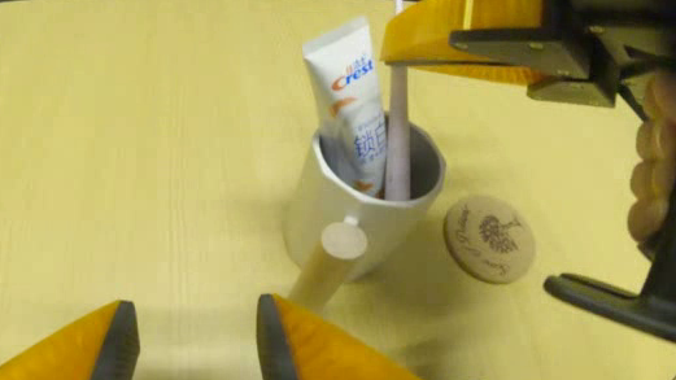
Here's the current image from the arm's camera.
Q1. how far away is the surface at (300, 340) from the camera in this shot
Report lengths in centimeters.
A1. Close to 12.1 cm.

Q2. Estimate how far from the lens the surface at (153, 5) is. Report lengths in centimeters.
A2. Roughly 46.4 cm from the viewpoint.

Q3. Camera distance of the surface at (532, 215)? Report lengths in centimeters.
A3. It's roughly 33.9 cm from the lens.

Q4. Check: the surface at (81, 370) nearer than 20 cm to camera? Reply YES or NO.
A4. YES

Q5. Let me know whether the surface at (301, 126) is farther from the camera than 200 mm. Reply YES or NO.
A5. YES

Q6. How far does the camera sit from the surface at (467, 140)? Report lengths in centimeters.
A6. The camera is 38.8 cm from the surface at (467, 140).

